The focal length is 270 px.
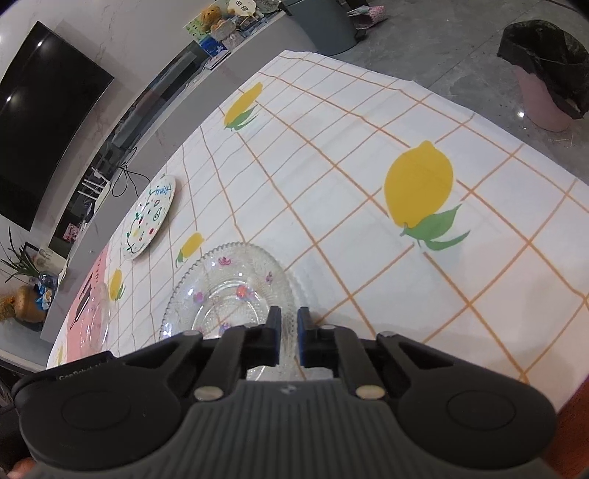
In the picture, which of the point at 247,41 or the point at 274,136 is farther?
the point at 247,41

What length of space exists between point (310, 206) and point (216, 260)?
82 mm

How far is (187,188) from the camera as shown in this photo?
34.8 cm

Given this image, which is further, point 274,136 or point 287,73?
point 287,73

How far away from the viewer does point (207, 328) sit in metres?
0.189

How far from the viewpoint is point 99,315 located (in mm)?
379

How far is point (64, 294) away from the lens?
1490 mm

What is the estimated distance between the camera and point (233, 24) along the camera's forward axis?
3.468 ft

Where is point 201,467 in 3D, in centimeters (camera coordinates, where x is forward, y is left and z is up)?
(3.3, 1.5, -3.6)

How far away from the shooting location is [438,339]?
11.5 cm

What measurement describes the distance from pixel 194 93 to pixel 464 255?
1.399 metres

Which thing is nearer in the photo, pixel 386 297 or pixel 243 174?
pixel 386 297

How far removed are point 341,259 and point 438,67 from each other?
37.07 inches

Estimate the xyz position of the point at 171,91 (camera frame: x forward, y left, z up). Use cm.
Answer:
(130.5, 69.2, 91.5)

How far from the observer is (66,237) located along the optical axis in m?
1.515

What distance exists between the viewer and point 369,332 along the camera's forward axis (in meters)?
0.138

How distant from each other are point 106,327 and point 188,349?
37.6cm

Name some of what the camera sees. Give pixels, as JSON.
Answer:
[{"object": "black-lined pink bin", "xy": [544, 74]}]
